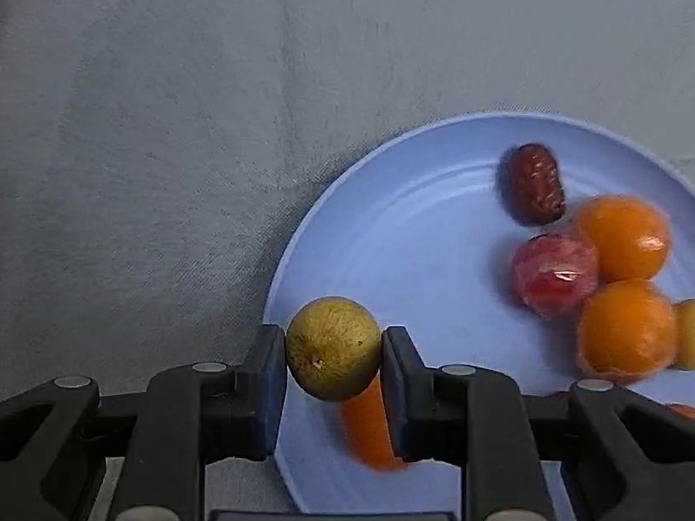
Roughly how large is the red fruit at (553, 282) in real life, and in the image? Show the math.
True size ~ 3.0 cm
Edges: (553, 232), (553, 316)
Size in the image = 316 - 232 = 84 px
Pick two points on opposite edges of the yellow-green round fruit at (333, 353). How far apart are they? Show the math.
True size ~ 2.4 cm
Edges: (333, 296), (333, 401)
Size in the image = 401 - 296 = 105 px
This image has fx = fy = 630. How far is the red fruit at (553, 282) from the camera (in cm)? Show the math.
Depth = focal length * true size / size in the image = 630 * 3.0 / 84 = 22.5 cm
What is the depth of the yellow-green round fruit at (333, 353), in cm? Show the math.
Depth = focal length * true size / size in the image = 630 * 2.4 / 105 = 14.4 cm
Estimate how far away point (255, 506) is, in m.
0.200
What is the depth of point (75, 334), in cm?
23.0
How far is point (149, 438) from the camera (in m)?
0.078
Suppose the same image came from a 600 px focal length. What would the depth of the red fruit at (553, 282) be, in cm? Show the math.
Depth = focal length * true size / size in the image = 600 * 3.0 / 84 = 21.4 cm
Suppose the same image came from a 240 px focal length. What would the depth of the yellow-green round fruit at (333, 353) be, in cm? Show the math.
Depth = focal length * true size / size in the image = 240 * 2.4 / 105 = 5.5 cm
